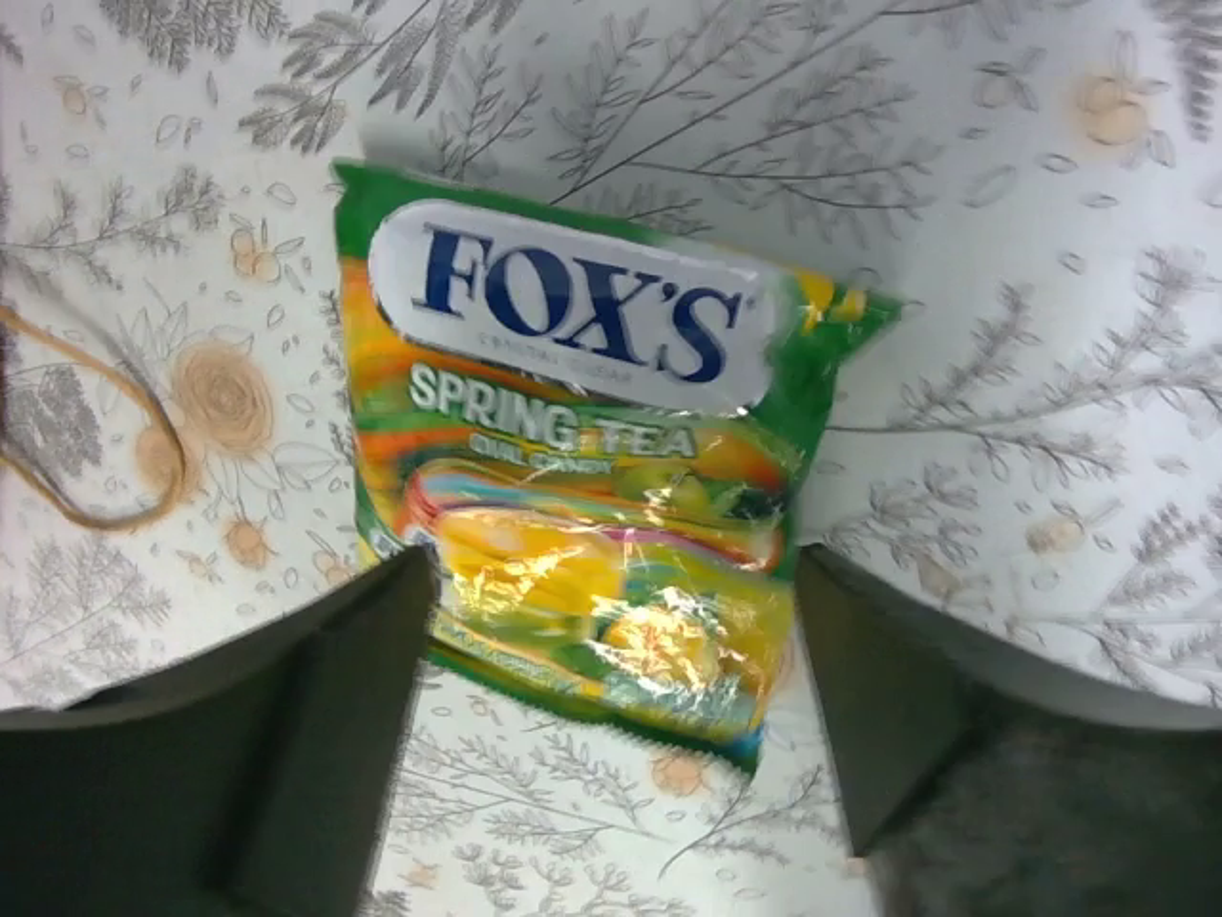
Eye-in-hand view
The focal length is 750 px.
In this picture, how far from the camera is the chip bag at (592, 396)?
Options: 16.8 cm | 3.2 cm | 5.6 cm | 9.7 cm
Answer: 16.8 cm
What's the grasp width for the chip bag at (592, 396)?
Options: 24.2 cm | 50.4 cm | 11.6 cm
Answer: 11.6 cm
